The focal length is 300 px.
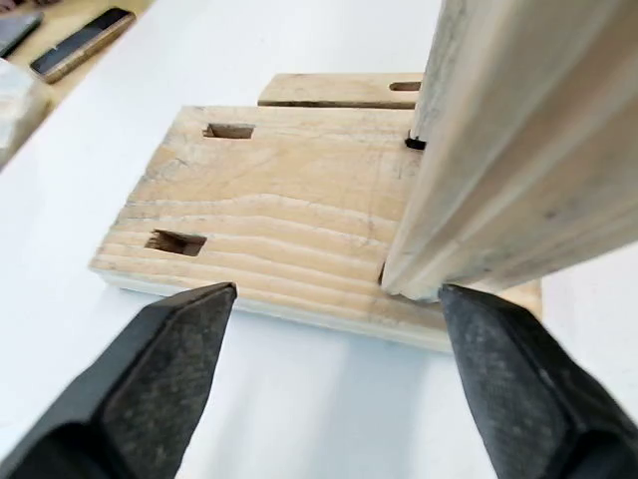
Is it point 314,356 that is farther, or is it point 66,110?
point 66,110

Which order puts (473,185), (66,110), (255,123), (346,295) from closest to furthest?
1. (473,185)
2. (346,295)
3. (255,123)
4. (66,110)

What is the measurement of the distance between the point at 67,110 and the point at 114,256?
0.824ft

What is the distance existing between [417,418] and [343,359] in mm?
41

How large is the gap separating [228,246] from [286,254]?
3.2cm

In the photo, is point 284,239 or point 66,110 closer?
point 284,239

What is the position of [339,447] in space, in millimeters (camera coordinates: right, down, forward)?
(5, 83, 136)

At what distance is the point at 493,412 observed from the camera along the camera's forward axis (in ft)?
0.220

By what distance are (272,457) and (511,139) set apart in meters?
0.152

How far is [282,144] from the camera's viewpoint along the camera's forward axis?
181 mm

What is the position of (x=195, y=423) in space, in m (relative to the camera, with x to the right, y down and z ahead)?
(-0.032, 0.039, 0.074)

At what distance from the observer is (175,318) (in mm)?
66

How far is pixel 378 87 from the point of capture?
19.6 cm

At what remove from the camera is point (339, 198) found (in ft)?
0.512

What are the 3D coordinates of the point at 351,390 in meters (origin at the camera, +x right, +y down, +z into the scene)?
(0.011, 0.061, 0.144)

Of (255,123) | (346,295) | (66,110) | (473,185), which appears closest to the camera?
(473,185)

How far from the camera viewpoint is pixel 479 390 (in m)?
0.072

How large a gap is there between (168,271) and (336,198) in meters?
0.095

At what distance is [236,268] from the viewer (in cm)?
14.8

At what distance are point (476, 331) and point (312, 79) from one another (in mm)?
208

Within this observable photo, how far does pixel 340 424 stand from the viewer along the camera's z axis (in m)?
0.139

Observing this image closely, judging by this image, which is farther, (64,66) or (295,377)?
(64,66)

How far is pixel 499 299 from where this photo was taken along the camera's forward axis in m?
0.072
